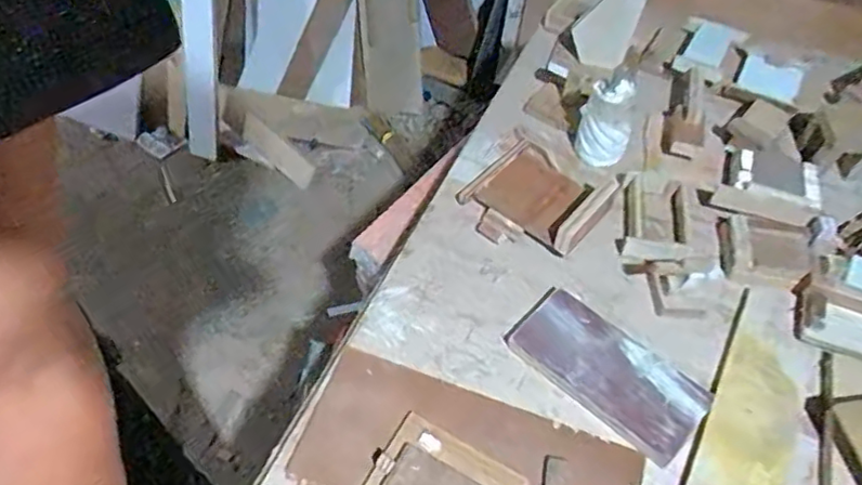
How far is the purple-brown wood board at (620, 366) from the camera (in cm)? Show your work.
Edges: (527, 311), (691, 434)
True span ≈ 21.1 cm
Span in pixels = √((691 - 527)² + (434 - 311)²) = 205 px
Focal length ≈ 650 px
Depth = focal length · true span / span in pixels = 650 · 21.1 / 205 = 66.9 cm
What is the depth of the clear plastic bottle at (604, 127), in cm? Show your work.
Edges: (615, 77), (596, 167)
True span ≈ 11.7 cm
Span in pixels = √((615 - 596)² + (167 - 77)²) = 92 px
Depth = focal length · true span / span in pixels = 650 · 11.7 / 92 = 82.7 cm
